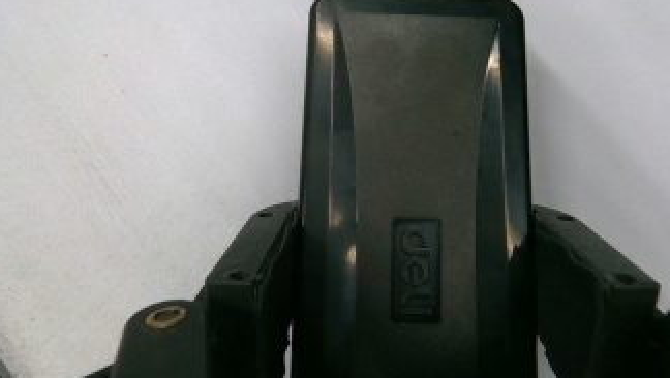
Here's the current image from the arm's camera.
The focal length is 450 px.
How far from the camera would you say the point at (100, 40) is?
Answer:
The depth of the point at (100, 40) is 14.0cm.
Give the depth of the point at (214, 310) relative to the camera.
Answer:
The camera is separated from the point at (214, 310) by 6.4cm.
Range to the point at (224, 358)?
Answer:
Looking through the camera, the point at (224, 358) is about 6.6cm away.
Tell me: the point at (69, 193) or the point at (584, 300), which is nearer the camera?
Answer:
Of the point at (584, 300) and the point at (69, 193), the one nearer the lens is the point at (584, 300).
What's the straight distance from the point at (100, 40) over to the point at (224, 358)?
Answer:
From the point at (100, 40) to the point at (224, 358) it is 11.4cm.
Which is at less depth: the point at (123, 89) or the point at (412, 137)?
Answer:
Comparing the point at (123, 89) and the point at (412, 137), the smaller distance from the camera belongs to the point at (412, 137).
